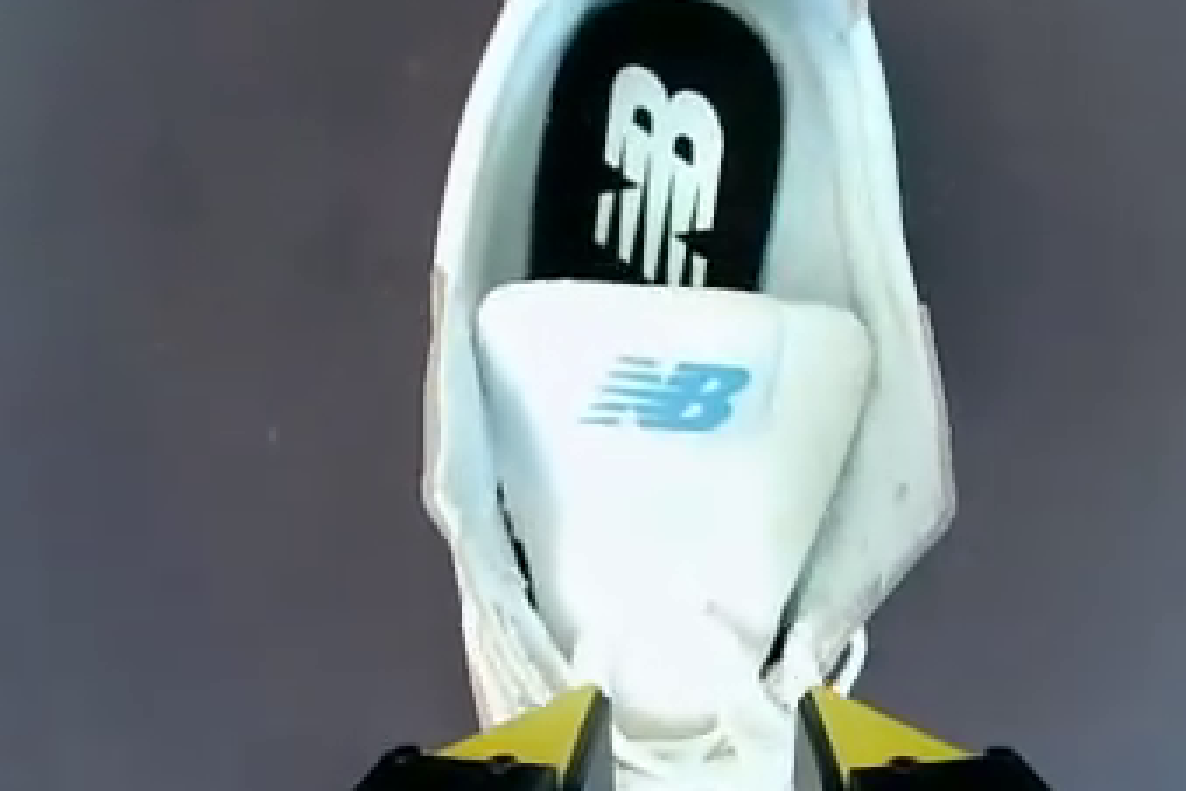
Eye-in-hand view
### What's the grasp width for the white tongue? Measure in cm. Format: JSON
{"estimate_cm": 5.9}

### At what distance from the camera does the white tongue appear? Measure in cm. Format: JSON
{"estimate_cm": 12.7}

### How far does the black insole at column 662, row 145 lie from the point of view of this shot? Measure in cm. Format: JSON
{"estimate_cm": 16.9}

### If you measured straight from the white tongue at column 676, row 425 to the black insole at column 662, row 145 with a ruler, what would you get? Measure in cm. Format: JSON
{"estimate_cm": 7.9}

